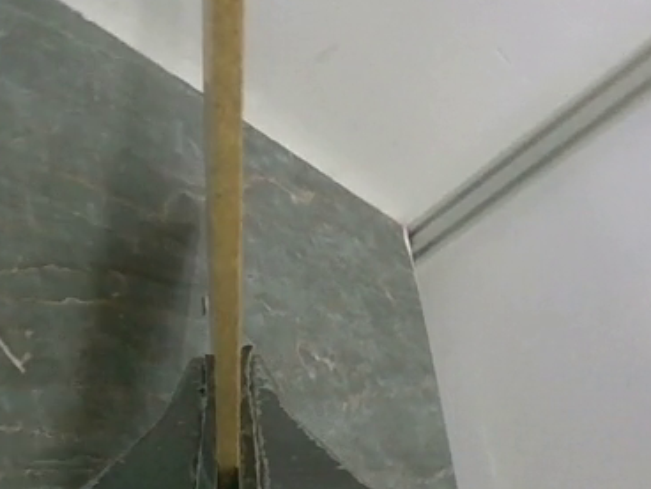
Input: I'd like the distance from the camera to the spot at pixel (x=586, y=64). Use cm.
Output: 70.1 centimeters
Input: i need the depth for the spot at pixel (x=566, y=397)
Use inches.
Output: 23.5 inches
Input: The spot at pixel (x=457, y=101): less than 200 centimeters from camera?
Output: yes
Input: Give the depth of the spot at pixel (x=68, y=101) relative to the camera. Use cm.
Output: 51.9 centimeters
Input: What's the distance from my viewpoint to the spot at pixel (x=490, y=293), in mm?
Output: 706 millimeters
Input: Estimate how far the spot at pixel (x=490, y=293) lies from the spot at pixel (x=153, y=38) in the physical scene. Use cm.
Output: 36.9 centimeters
